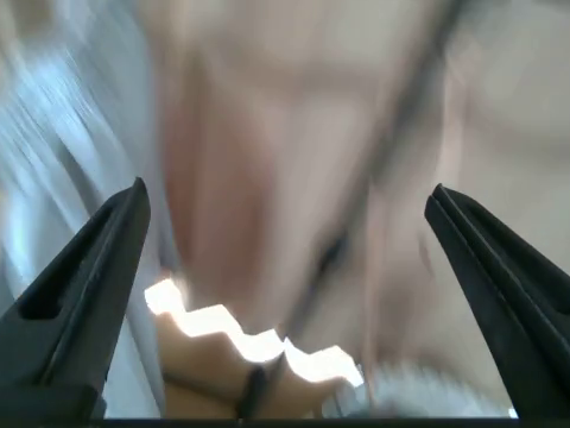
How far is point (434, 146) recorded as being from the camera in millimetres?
689

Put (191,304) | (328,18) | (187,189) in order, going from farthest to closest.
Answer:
(191,304) > (187,189) > (328,18)

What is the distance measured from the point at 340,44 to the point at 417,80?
0.435 feet

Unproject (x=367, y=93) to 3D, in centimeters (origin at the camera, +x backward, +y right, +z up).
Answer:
(-64.4, 13.5, 19.8)

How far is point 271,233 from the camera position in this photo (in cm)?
94.8

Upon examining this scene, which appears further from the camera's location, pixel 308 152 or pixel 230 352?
pixel 230 352

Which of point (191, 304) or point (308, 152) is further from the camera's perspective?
point (191, 304)

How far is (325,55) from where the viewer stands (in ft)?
1.993

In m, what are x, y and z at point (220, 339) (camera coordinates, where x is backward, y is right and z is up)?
(-1.148, -0.193, -0.373)

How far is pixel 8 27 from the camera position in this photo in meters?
0.623

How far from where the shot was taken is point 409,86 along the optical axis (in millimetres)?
622

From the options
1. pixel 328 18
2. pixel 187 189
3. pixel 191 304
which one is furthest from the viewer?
pixel 191 304

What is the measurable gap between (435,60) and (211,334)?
92.9 centimetres

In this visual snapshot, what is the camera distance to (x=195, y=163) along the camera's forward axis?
2.605 ft

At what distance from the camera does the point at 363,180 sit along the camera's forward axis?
2.540ft

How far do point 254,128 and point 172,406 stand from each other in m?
0.765

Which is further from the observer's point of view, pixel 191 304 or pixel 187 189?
pixel 191 304

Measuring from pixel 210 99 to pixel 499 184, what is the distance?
545 millimetres

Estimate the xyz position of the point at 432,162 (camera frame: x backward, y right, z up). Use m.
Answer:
(-0.712, 0.265, 0.093)

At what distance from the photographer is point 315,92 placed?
657 mm

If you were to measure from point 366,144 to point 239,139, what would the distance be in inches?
9.38

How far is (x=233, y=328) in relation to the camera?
3.869ft

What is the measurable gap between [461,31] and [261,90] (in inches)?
12.21
